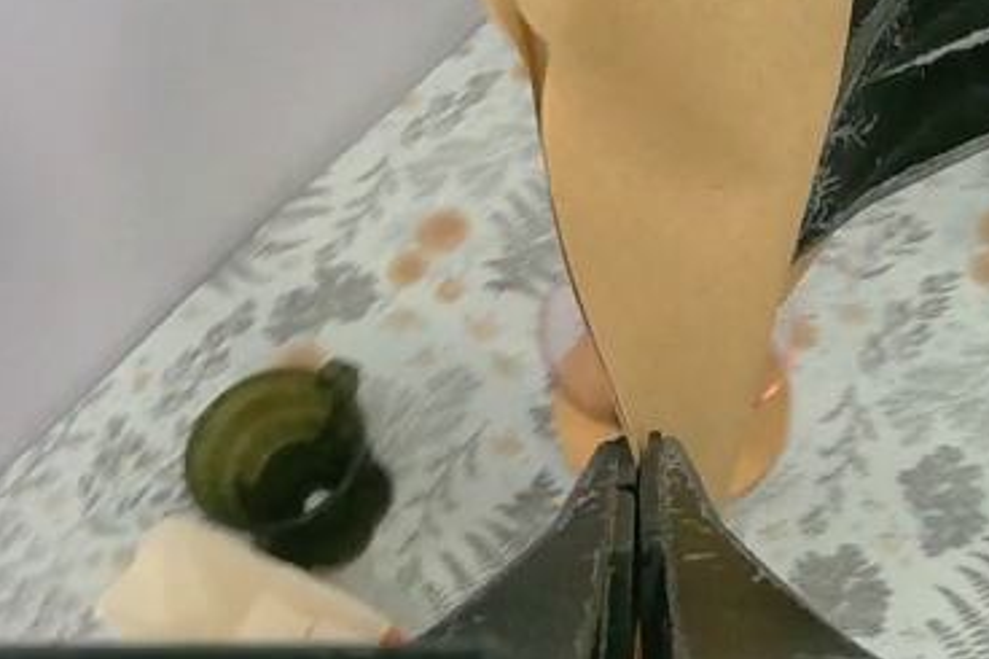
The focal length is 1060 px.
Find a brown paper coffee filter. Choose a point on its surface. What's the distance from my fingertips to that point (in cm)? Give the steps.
Where the fingertips would meet: at (638, 468), depth ≈ 14.9 cm
Brown paper coffee filter: at (694, 57), depth ≈ 14.0 cm
Ahead = object depth - fingertip depth = 14.0 - 14.9 = -0.9 cm
Right of the fingertips ≈ 0.8 cm
Down from the fingertips ≈ -5.6 cm
Distance = √(ahead² + right² + down²) = √((-0.9)² + 0.8² + (-5.6)²) = 5.7 cm
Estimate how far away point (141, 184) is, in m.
0.698
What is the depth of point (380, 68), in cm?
84.7
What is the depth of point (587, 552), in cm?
10.1
